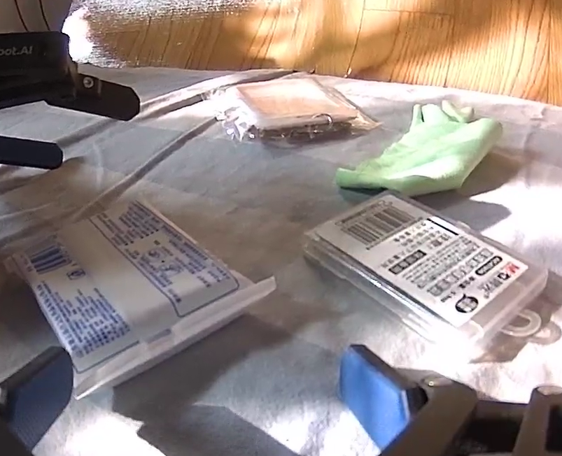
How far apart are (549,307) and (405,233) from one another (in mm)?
66

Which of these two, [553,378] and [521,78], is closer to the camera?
[553,378]

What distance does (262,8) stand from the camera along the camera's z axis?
50.6cm

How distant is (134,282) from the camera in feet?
0.62

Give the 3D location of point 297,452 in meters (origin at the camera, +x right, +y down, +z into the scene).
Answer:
(0.006, 0.064, 0.141)

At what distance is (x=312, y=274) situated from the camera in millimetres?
208

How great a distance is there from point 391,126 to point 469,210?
0.363 ft

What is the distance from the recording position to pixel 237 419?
15.3cm

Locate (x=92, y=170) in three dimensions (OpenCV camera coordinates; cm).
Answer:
(-11.9, -3.7, 31.6)

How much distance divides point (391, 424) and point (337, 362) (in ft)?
0.22

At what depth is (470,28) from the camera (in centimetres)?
41.8

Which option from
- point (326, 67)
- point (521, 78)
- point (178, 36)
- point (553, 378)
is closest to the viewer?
point (553, 378)

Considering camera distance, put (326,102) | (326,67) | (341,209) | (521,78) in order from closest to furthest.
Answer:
(341,209) < (326,102) < (521,78) < (326,67)

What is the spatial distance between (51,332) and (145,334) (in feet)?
0.16

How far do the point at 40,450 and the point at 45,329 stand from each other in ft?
0.20

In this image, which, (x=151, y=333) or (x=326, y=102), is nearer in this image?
(x=151, y=333)

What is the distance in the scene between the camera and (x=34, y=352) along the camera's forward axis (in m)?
0.18

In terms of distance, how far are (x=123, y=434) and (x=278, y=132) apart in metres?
0.21

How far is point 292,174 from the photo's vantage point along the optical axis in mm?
282

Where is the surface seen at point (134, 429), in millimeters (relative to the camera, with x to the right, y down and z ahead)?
(-45, 64, 151)

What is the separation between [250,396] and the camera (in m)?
0.16

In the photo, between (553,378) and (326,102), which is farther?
(326,102)

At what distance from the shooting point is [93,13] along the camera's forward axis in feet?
2.00
